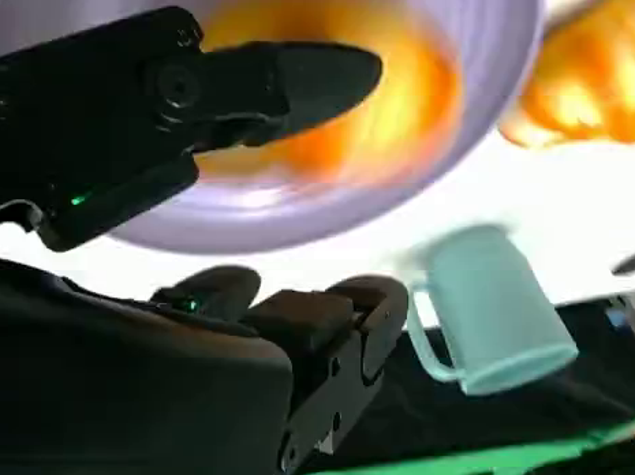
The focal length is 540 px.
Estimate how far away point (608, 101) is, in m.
0.22
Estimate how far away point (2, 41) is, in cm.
17.2
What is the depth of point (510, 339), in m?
0.33
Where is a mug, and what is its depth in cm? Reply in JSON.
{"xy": [508, 339], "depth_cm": 32.6}
